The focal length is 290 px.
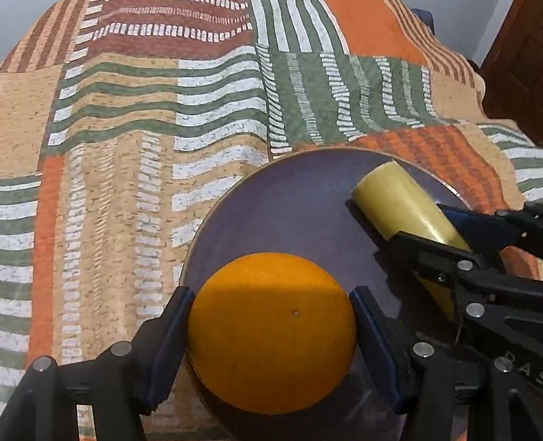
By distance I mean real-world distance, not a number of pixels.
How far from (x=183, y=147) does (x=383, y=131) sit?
16.7cm

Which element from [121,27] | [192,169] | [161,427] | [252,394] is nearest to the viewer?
[252,394]

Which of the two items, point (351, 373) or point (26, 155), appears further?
point (26, 155)

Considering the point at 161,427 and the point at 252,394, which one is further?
the point at 161,427

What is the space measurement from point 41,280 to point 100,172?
85mm

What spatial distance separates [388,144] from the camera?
0.703ft

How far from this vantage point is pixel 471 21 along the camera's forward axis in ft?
3.92

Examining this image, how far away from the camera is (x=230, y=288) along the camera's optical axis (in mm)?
93

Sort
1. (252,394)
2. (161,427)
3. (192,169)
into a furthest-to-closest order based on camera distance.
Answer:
(192,169)
(161,427)
(252,394)

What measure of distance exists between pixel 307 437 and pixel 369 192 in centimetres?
13.1

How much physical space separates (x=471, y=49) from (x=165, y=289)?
232.6 cm

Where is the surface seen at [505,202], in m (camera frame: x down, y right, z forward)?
(-0.014, 0.197, 0.187)

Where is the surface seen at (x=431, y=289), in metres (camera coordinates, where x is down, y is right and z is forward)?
(0.037, 0.085, 0.136)

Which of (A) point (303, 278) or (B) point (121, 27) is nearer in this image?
(A) point (303, 278)

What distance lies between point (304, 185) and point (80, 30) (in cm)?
28.7

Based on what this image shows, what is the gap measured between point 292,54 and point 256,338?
27.2 cm

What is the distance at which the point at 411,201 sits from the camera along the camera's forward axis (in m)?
0.14

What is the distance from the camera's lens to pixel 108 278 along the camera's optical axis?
0.14 m

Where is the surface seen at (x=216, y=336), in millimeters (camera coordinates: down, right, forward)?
(36, -17, 86)

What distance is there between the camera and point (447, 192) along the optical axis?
170 millimetres

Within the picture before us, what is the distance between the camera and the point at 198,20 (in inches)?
9.91

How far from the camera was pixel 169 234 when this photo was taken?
16.4 centimetres

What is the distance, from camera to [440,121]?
0.24m
